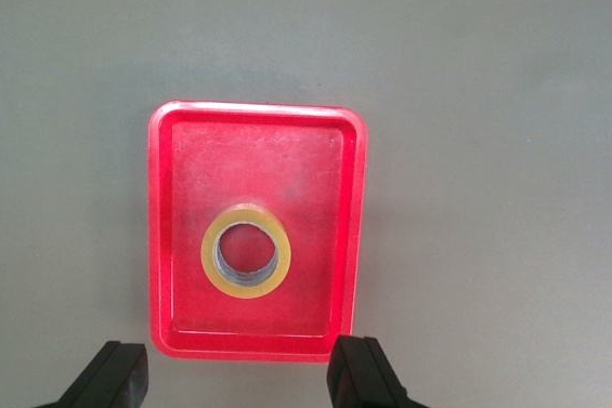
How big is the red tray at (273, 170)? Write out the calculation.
Physical size ≈ 32.8 cm
Opposite edges: (250, 360), (258, 105)
Size in the image = √((258 − 250)² + (360 − 105)²) = 255 px
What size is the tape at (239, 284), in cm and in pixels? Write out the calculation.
Physical size ≈ 11.6 cm
Opposite edges: (246, 204), (246, 298)
Size in the image = 298 − 204 = 94 px
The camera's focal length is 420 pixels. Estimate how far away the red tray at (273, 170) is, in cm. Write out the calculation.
Depth = focal length × physical size / size in the image = 420 × 32.8 / 255 = 54.0 cm
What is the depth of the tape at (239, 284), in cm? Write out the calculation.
Depth = focal length × physical size / size in the image = 420 × 11.6 / 94 = 51.8 cm
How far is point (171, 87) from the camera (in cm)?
52.2
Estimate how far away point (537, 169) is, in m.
0.54
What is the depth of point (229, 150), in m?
0.54
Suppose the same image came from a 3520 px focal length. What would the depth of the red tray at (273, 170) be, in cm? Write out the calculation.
Depth = focal length × physical size / size in the image = 3520 × 32.8 / 255 = 452.8 cm
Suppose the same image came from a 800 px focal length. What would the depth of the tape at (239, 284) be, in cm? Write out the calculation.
Depth = focal length × physical size / size in the image = 800 × 11.6 / 94 = 98.7 cm
